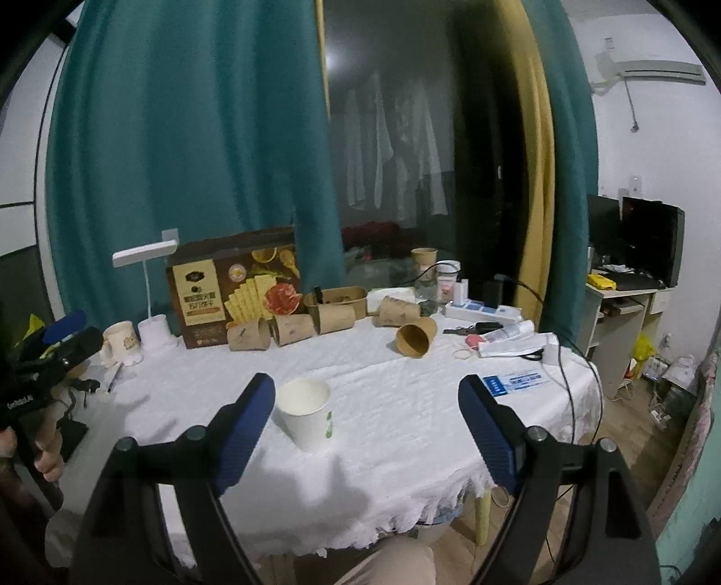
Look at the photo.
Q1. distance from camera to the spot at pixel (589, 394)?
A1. 37.2 centimetres.

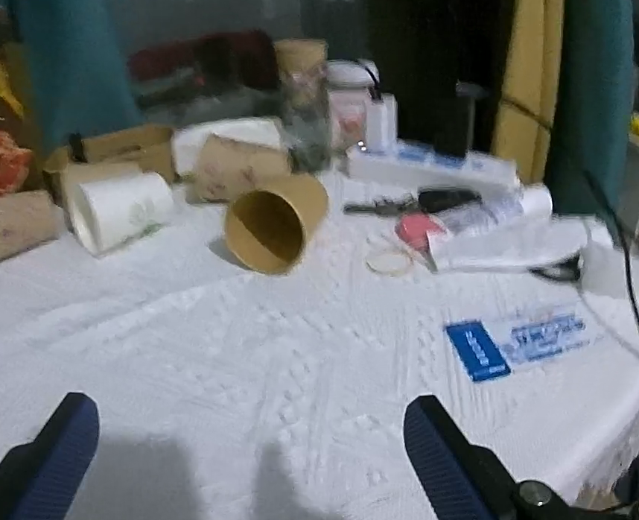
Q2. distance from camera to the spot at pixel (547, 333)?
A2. 29.4 centimetres.

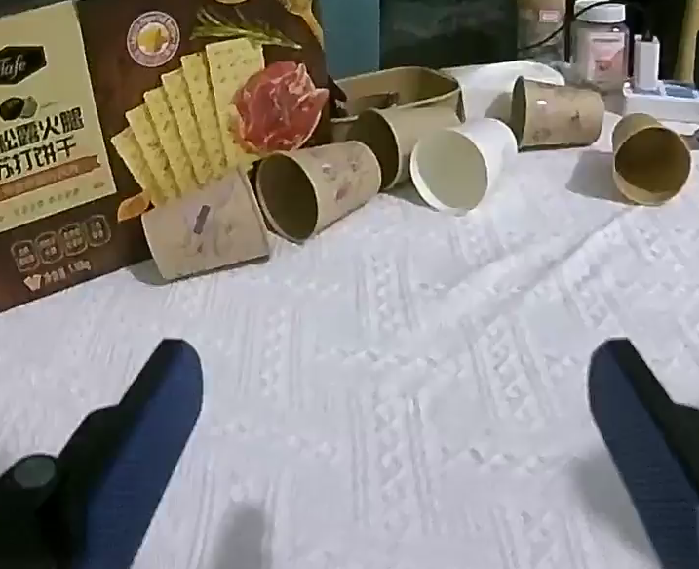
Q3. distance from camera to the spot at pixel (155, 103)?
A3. 41.9 centimetres.

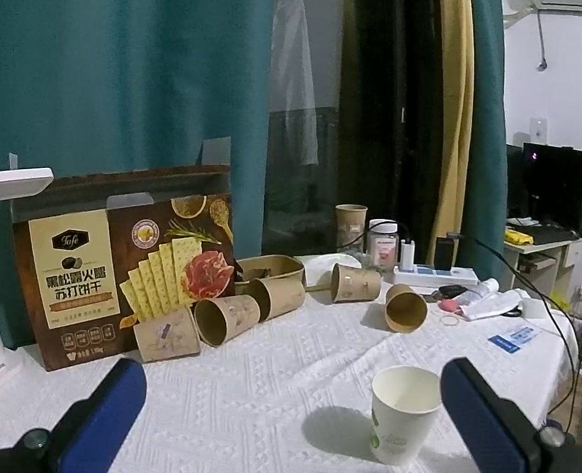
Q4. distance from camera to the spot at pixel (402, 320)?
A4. 56.9 centimetres.

